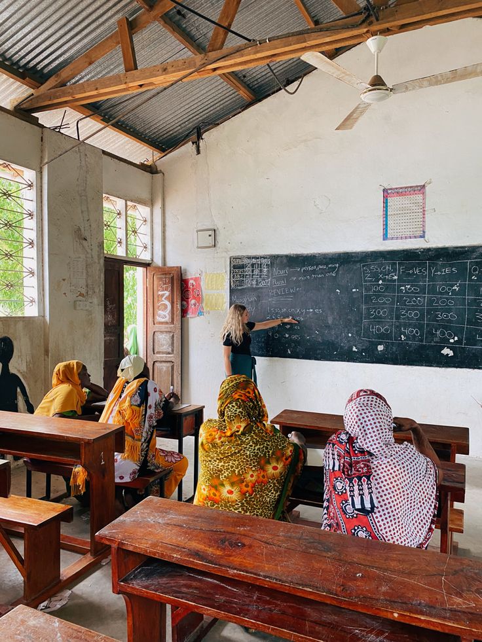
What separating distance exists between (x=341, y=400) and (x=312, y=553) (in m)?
3.62

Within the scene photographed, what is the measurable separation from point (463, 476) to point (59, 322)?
3662 millimetres

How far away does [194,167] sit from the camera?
5.65 metres

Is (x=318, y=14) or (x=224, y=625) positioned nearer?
(x=224, y=625)

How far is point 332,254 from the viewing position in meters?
4.90

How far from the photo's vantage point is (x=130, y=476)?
2.74 meters

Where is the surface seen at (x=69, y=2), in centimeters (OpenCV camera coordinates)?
(-123, -228, 337)

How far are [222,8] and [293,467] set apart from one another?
3.32m

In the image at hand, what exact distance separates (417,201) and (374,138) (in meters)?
0.78

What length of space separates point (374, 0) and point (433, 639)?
3.71 meters

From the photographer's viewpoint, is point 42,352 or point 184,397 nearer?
point 42,352

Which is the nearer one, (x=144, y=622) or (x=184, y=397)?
(x=144, y=622)

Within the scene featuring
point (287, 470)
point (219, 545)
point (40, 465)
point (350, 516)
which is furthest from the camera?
point (40, 465)

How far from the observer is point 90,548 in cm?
258

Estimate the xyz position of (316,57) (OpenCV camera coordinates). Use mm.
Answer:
(406, -1415, 2525)

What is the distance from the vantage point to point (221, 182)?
549cm

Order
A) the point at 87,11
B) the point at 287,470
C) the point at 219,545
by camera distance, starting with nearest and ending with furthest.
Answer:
1. the point at 219,545
2. the point at 287,470
3. the point at 87,11

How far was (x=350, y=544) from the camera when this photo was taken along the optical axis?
4.71 feet

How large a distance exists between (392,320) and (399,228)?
90 cm

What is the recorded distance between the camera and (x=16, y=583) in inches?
92.2

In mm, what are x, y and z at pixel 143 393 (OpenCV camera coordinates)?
(-574, 429, 2775)

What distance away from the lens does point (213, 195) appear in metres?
5.54

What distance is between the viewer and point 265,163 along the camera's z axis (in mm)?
5219
